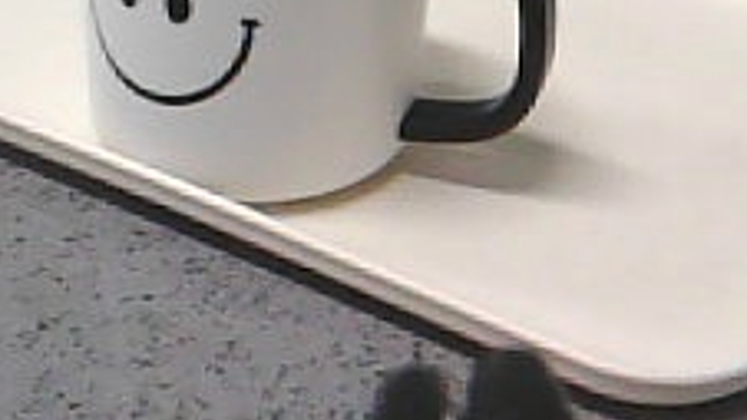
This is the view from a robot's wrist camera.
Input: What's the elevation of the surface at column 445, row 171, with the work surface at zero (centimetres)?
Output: 0.0 cm
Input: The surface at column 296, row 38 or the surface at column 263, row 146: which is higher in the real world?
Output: the surface at column 296, row 38
